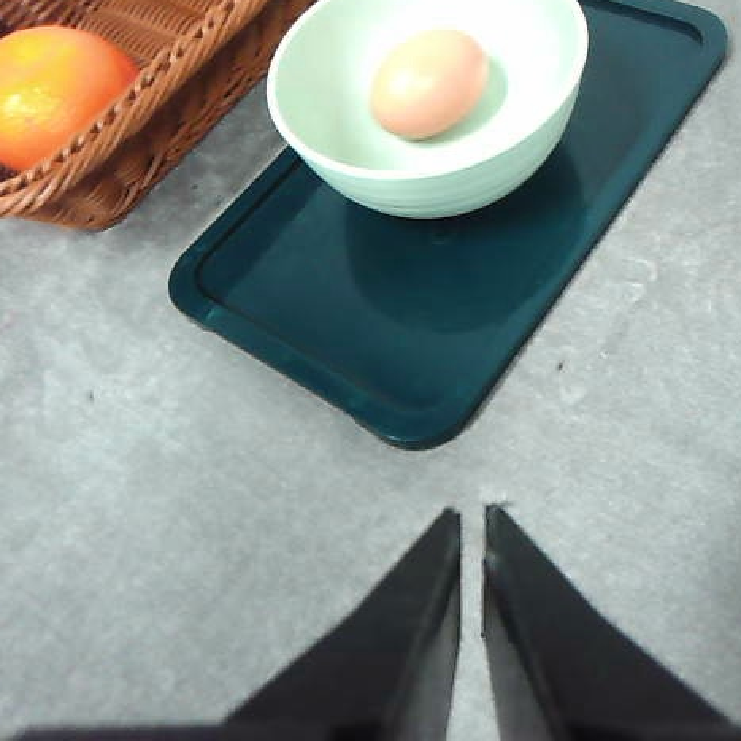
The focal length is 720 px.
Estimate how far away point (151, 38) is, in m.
0.426
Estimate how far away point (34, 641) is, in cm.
26.7
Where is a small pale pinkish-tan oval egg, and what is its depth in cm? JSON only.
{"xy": [429, 83], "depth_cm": 32.1}
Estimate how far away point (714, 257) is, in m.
0.302
